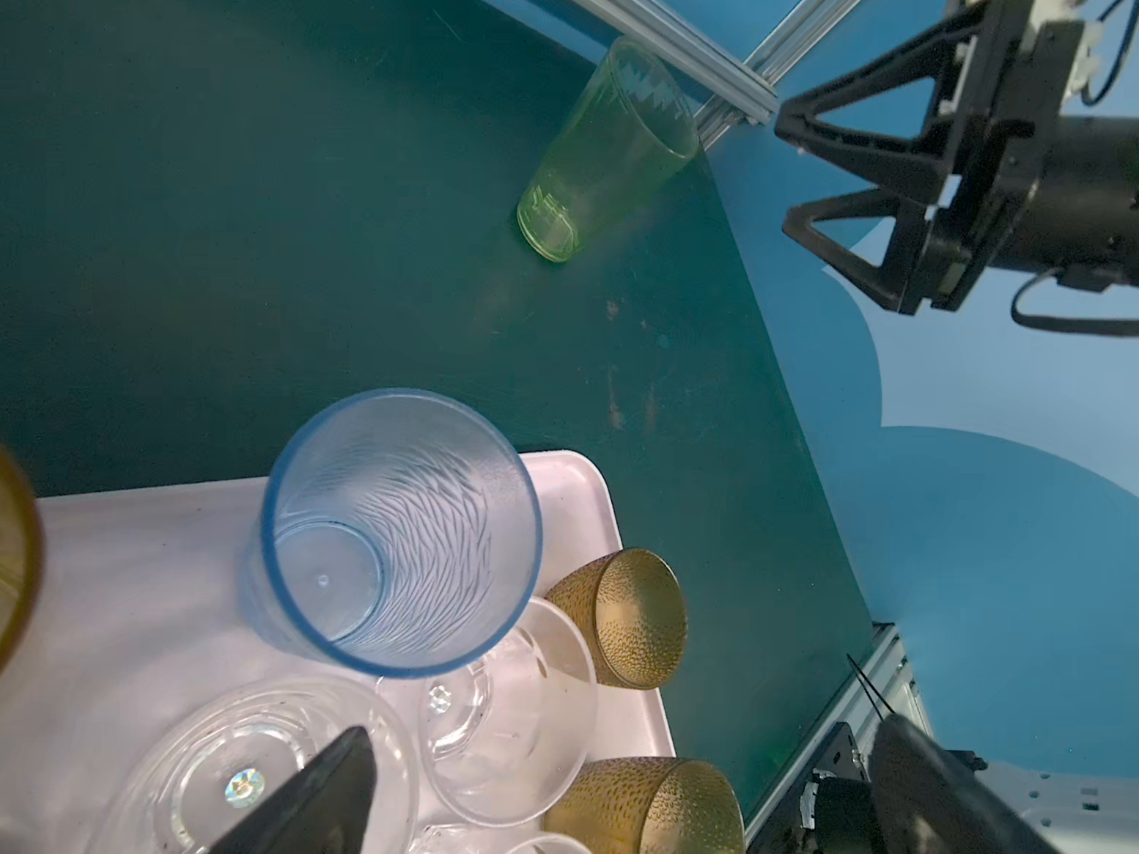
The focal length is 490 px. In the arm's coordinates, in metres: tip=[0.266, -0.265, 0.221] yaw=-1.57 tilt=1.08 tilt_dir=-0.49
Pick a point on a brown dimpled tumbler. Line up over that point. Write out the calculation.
Brown dimpled tumbler: at (624, 602)
Where the gripper would land: (334, 720)
Error right in the image ≈ 0.116 m
Error up in the image ≈ 0.053 m
Image right, in the arm's axes = (cos(yaw), sin(yaw)) = (cos(-1.57), sin(-1.57)) = (0.001, -1.000)
Image up, in the arm's axes = (-sin(yaw), cos(yaw)) = (1.000, 0.001)
Move = error right * image right + error up * image up = 0.116 * (0.001, -1.000) + 0.053 * (1.000, 0.001) = (0.053, -0.116) m
New position = tip + move = (0.266, -0.265) + (0.053, -0.116) = (0.319, -0.381) m
Length of the move = sqrt(0.053^2 + (-0.116)^2) = 0.128 m
Already lined up (within 0.02 m)? 0.128 >= 0.02, so no
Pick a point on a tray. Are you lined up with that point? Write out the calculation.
Tray: at (141, 641)
Where the gripper would land: (334, 720)
Error right in the image ≈ -0.076 m
Error up in the image ≈ 0.028 m
Image right, in the arm's axes = (cos(yaw), sin(yaw)) = (cos(-1.57), sin(-1.57)) = (0.001, -1.000)
Image up, in the arm's axes = (-sin(yaw), cos(yaw)) = (1.000, 0.001)
Move = error right * image right + error up * image up = -0.076 * (0.001, -1.000) + 0.028 * (1.000, 0.001) = (0.028, 0.076) m
New position = tip + move = (0.266, -0.265) + (0.028, 0.076) = (0.294, -0.189) m
Length of the move = sqrt(0.028^2 + 0.076^2) = 0.081 m
Lined up (within 0.02 m)? 0.081 >= 0.02, so no
